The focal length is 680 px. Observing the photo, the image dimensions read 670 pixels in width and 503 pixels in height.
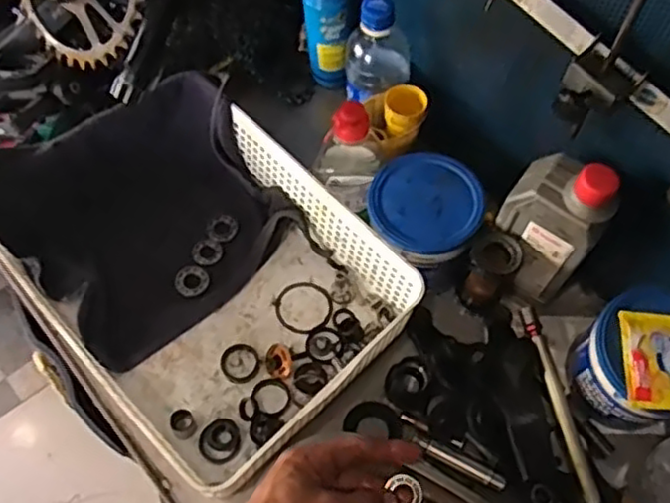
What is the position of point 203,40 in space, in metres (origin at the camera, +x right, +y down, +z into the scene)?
(-0.139, -0.223, 0.723)

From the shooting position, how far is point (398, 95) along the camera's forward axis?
641 mm

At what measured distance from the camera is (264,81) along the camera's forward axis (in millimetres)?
753

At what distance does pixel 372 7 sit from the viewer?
59.9 centimetres

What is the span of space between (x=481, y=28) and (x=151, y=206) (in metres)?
0.350

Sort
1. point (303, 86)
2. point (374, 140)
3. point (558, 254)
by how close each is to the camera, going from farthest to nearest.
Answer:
point (303, 86) → point (374, 140) → point (558, 254)

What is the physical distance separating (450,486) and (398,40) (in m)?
0.409

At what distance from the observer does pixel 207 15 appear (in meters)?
0.730

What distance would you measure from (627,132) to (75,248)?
0.487 meters

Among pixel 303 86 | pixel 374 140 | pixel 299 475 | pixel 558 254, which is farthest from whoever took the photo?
pixel 303 86

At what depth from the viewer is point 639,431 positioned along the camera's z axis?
1.942 feet

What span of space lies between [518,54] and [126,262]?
0.402m

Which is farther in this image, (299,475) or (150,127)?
(150,127)

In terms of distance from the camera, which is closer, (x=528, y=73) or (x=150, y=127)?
(x=528, y=73)

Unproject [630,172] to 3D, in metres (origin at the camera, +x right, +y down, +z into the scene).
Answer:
(0.240, -0.064, 0.540)

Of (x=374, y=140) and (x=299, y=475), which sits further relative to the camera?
(x=374, y=140)

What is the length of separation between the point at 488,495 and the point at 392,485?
12.0 cm

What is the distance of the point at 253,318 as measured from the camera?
638mm

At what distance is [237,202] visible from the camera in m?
0.679

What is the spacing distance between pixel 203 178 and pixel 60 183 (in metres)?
0.130

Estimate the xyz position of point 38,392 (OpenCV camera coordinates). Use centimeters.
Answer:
(-62.0, 29.4, 145.3)

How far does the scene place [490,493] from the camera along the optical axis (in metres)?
0.561

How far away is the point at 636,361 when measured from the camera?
0.525 metres
